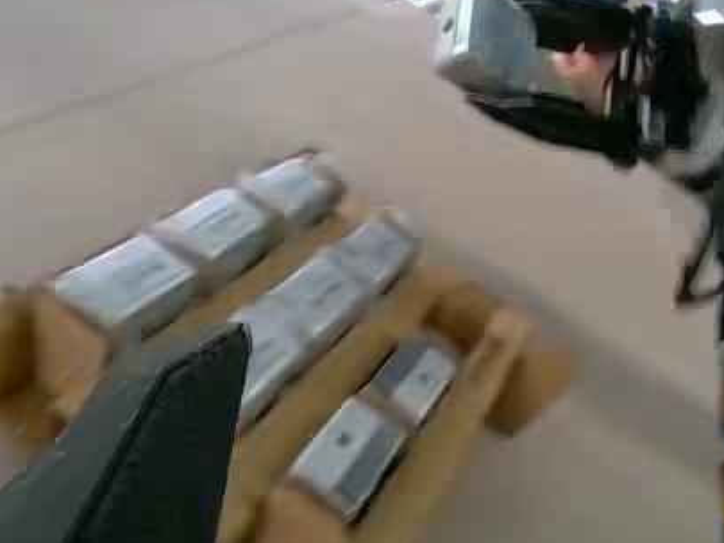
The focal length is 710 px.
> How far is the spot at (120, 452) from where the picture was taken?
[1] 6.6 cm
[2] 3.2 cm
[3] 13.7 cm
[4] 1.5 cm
1
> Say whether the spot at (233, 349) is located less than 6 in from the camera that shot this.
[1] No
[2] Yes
2
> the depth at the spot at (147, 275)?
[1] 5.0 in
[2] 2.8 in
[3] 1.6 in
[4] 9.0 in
4
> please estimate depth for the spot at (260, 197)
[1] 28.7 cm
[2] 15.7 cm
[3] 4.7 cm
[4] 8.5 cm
1
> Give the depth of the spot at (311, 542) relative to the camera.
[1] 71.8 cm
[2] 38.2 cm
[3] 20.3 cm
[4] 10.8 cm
3
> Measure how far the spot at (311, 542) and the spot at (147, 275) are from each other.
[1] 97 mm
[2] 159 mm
1
